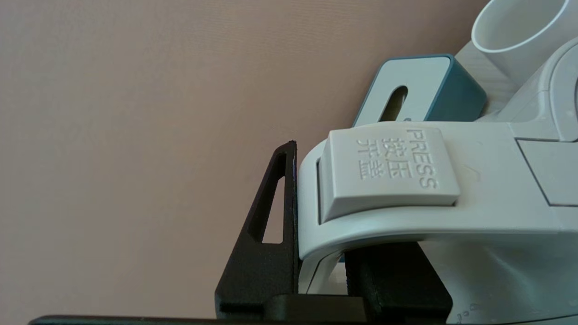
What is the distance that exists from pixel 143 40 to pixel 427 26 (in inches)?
15.53

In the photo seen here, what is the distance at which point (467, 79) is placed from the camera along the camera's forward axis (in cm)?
35.5

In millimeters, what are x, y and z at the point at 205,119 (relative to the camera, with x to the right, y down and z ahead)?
(-107, -55, 389)

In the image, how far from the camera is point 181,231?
442mm

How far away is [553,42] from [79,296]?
0.64 meters

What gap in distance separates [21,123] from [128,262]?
22.2 cm

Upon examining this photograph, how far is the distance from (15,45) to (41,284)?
30.1 centimetres

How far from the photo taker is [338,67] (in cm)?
42.7

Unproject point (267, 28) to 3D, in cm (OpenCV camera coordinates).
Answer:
(-2.6, -16.4, 37.1)

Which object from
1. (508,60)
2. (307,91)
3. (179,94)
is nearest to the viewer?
(508,60)

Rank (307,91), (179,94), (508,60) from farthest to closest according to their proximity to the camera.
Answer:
(307,91), (179,94), (508,60)

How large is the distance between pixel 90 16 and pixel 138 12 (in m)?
0.04

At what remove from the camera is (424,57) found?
390mm

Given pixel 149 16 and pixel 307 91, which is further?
pixel 307 91

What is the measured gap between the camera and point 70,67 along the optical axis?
0.32m

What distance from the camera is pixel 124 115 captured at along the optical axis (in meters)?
0.35

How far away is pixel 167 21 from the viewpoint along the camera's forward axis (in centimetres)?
33.0

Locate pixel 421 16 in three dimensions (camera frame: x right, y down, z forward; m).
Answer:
(0.195, -0.215, 0.443)

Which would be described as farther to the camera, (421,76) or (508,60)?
(421,76)

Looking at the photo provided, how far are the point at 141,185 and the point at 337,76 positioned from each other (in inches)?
12.03

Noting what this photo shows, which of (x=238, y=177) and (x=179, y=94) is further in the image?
(x=238, y=177)

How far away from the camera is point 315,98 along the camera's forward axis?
0.43 metres

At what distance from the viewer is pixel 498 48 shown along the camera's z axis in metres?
0.32
